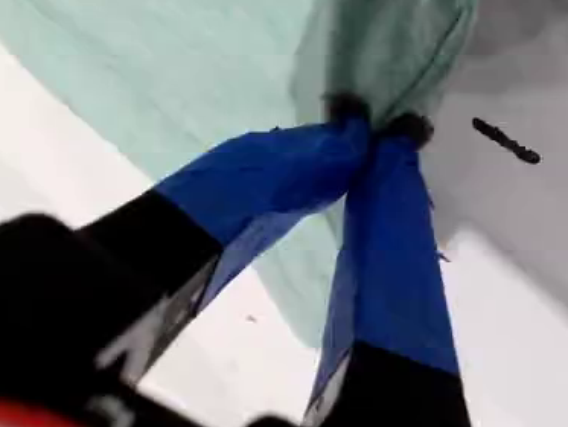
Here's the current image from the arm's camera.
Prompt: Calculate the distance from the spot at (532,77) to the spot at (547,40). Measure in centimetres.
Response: 1 cm.

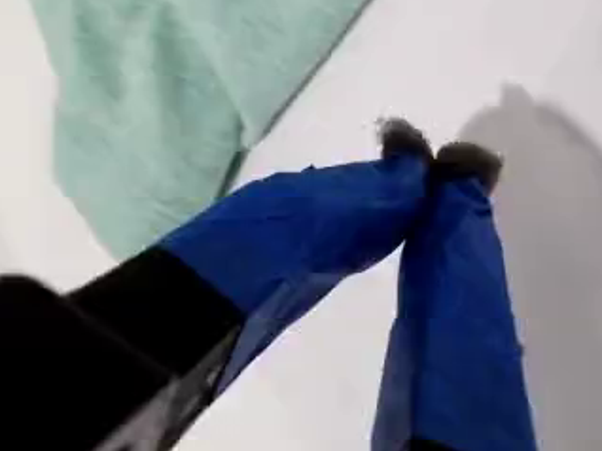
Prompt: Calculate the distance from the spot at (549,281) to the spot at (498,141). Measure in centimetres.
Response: 3 cm.

